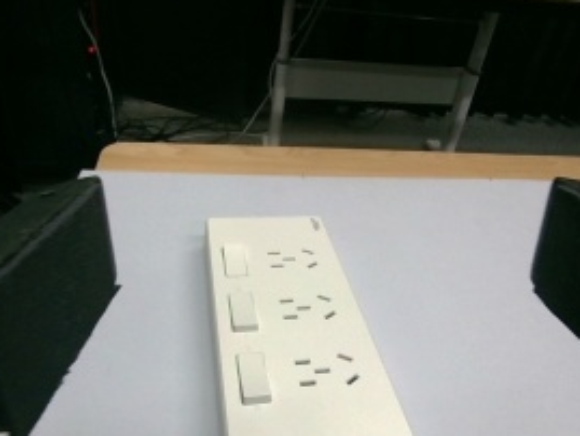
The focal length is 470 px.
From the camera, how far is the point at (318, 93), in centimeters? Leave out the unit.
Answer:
185.3
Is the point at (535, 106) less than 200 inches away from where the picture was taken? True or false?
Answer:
True.
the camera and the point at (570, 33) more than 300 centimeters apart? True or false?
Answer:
False.
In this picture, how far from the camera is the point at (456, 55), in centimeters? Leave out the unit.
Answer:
217.0
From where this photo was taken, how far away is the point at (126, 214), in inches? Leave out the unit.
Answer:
14.7
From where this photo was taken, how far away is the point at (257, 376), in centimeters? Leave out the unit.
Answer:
23.1
